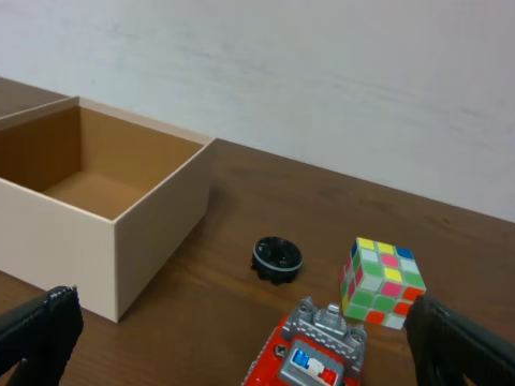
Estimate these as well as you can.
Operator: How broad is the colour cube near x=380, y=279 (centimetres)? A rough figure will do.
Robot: I'd put it at 7 cm.
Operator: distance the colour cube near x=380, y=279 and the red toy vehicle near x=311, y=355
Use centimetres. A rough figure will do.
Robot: Close to 12 cm.
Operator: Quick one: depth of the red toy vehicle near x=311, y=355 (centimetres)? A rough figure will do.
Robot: Roughly 21 cm.
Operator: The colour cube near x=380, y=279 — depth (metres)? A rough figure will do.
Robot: It's about 0.30 m away.
